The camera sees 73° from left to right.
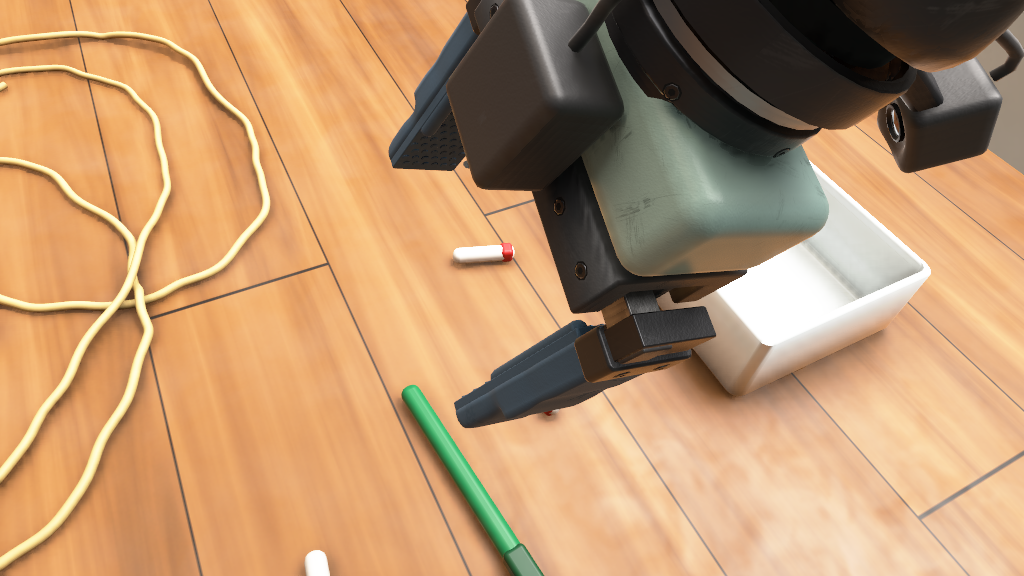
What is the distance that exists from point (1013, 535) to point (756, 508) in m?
0.145

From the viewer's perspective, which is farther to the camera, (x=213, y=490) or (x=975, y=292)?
(x=975, y=292)

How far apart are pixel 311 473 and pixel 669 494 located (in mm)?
200

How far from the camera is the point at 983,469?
410 mm

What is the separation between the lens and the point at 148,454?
0.380 metres

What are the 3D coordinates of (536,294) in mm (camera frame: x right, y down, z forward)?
(17, 4, 472)

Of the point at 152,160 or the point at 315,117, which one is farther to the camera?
the point at 315,117

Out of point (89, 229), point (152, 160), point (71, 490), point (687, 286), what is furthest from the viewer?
point (152, 160)

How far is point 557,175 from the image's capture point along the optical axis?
0.169m

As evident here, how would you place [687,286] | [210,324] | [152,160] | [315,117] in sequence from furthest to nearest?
[315,117], [152,160], [210,324], [687,286]

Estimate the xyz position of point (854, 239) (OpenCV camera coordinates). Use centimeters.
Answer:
(23.5, -3.3, 47.2)

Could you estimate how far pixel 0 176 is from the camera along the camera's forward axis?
0.507 meters

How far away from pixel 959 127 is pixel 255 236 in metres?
0.426

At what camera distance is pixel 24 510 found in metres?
0.356

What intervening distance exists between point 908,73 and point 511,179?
0.285 ft

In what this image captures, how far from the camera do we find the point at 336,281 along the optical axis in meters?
0.466

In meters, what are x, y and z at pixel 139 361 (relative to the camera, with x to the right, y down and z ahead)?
(-0.222, 0.044, 0.411)

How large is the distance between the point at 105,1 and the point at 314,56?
0.224m

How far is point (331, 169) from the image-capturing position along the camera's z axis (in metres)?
0.537

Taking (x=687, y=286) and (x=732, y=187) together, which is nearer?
(x=732, y=187)

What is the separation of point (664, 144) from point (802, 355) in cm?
32.5

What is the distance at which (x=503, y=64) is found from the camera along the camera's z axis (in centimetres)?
15.1

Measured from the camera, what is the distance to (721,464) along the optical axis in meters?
0.400
